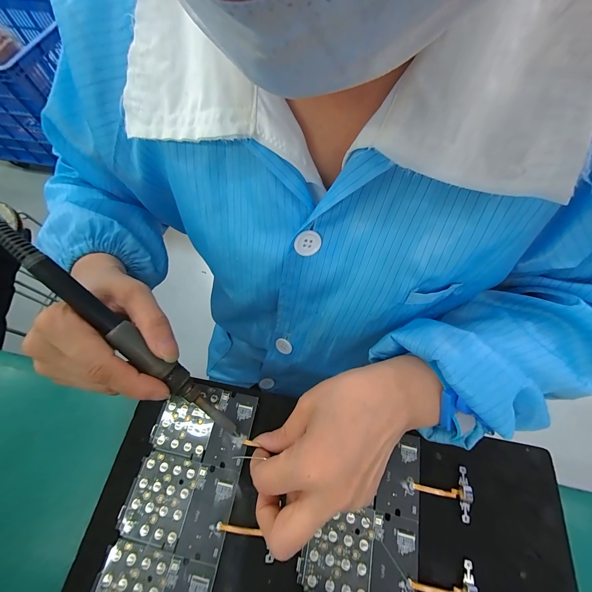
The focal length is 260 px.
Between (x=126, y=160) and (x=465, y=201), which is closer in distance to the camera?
(x=465, y=201)

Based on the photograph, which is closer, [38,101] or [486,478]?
[486,478]

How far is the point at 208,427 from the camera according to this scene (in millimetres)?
220

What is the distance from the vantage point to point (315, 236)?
194 millimetres

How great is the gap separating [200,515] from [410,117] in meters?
0.287

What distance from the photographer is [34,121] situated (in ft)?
3.350

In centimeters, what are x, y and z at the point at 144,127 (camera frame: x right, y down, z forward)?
(-9.4, -10.4, 16.3)

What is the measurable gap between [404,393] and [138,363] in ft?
0.583

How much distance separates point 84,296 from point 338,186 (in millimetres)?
171

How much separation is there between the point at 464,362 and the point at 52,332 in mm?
248

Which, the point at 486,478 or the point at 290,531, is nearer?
the point at 290,531

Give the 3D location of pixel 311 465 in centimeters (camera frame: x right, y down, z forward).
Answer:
(0.8, 9.5, 14.8)

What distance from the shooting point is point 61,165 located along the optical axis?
27.8 cm

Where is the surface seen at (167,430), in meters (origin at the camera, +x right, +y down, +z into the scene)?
(-0.107, 0.112, 0.219)

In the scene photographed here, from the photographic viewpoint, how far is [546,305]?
0.198 m

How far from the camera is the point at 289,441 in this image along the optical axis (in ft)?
0.635

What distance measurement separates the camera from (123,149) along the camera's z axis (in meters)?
0.199

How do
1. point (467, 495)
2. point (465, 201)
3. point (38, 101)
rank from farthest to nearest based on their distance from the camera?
1. point (38, 101)
2. point (467, 495)
3. point (465, 201)

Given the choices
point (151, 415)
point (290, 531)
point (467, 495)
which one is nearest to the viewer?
point (290, 531)

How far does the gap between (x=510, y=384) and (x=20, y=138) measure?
1693 millimetres

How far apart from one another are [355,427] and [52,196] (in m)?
0.365

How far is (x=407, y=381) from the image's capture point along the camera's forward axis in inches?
7.12

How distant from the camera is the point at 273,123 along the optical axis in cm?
14.8
